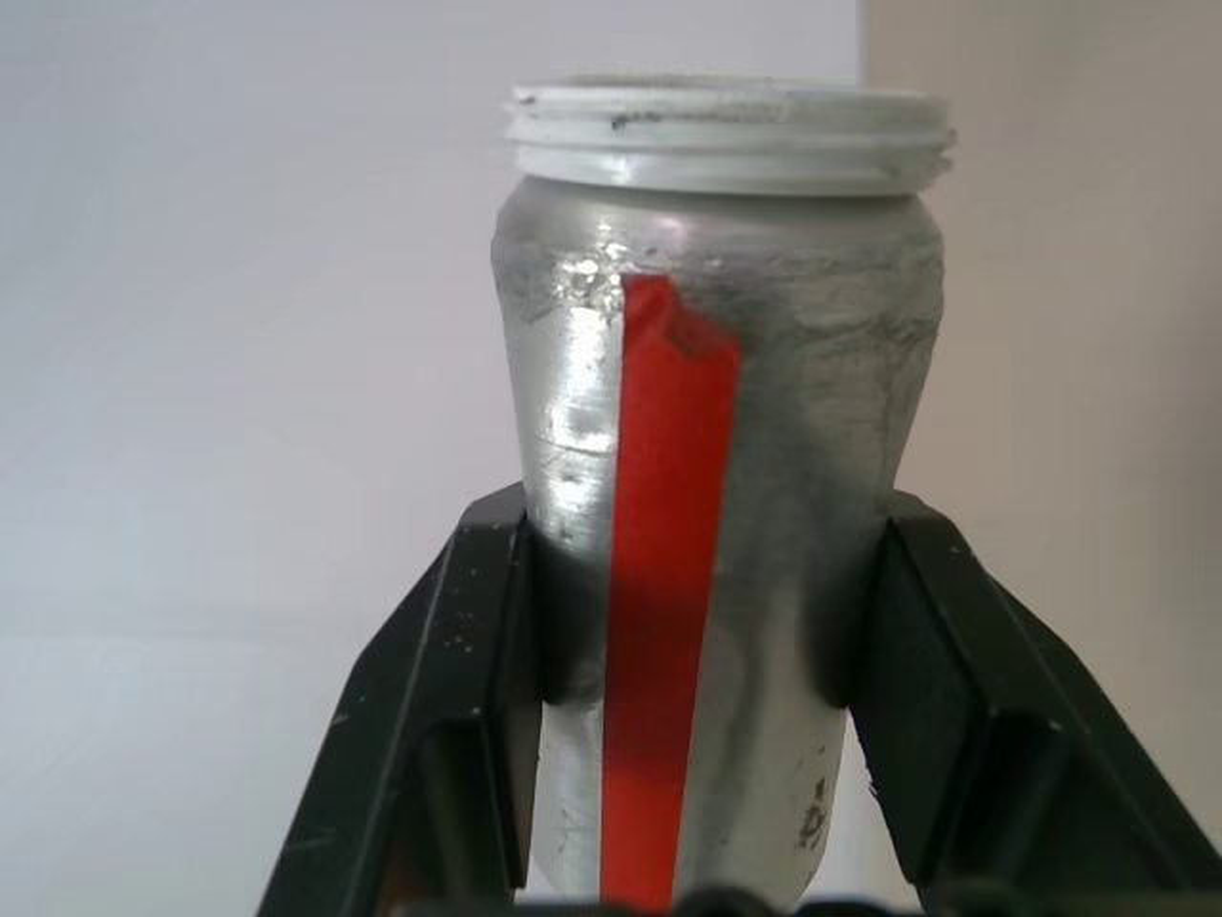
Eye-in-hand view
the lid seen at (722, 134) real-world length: 3.8 cm
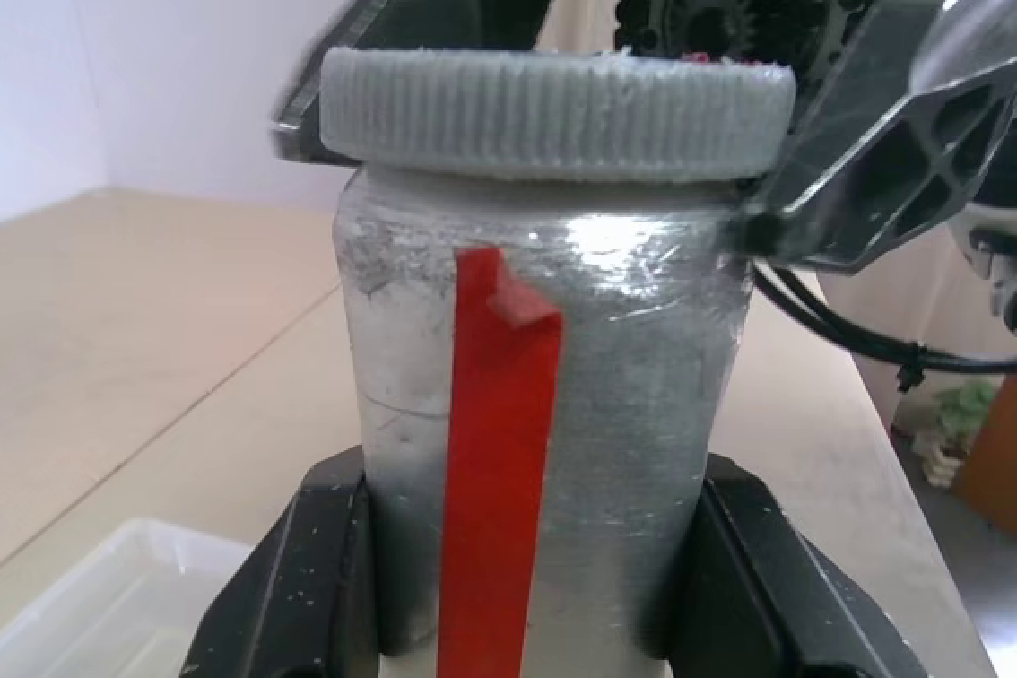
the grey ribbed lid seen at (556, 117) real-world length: 4.2 cm
